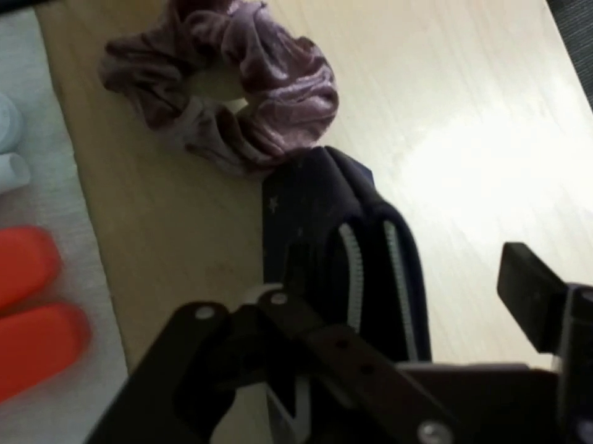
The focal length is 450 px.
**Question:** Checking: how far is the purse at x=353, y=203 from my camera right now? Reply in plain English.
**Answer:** The estimated depth of the purse at x=353, y=203 from the camera is 15.1 cm.

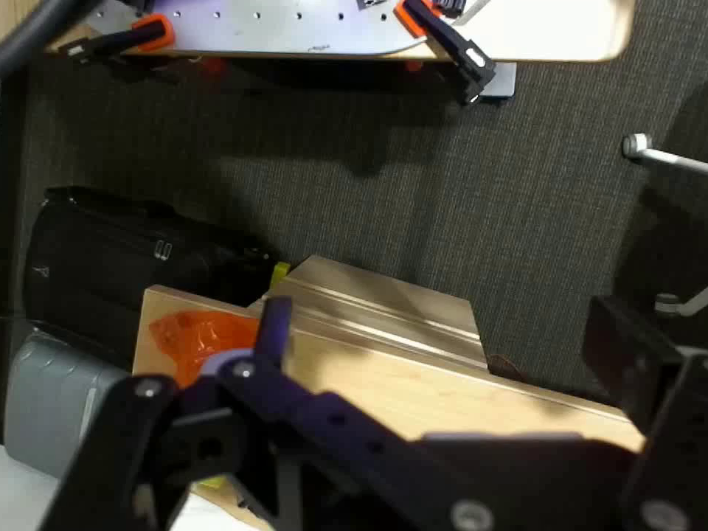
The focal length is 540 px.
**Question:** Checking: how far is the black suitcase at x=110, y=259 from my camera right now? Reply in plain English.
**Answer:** The estimated depth of the black suitcase at x=110, y=259 from the camera is 122.0 cm.

